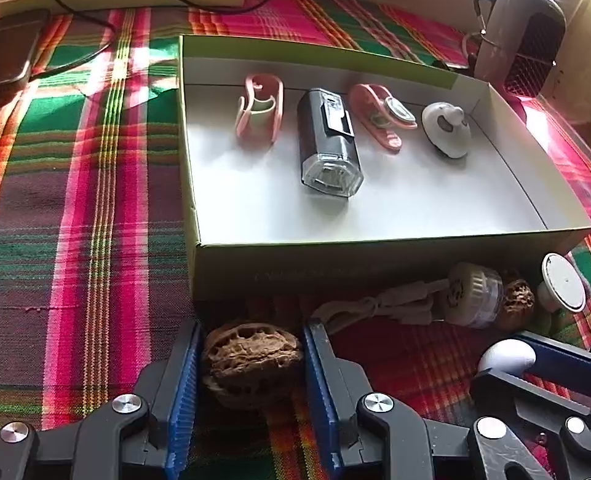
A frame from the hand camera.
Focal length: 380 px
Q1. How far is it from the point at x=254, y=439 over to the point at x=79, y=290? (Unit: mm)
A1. 83

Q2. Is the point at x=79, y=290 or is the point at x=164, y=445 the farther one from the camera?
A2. point at x=79, y=290

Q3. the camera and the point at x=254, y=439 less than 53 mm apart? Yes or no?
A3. No.

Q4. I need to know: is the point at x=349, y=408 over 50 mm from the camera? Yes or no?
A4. Yes.

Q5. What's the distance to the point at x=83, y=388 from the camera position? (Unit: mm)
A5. 105

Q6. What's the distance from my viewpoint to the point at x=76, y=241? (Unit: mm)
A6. 135

